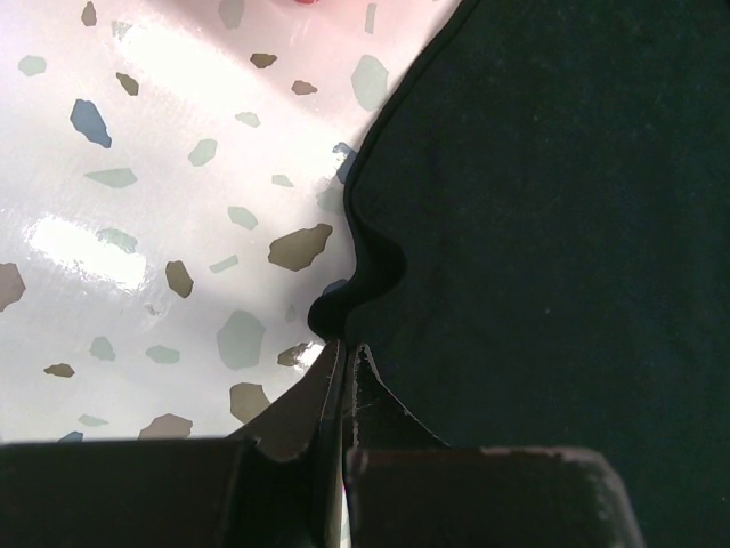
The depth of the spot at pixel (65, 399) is 6 in.
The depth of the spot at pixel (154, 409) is 7 in.
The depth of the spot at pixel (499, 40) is 7 in.
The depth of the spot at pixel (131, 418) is 6 in.
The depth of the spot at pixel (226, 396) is 7 in.
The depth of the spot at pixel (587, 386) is 9 in.
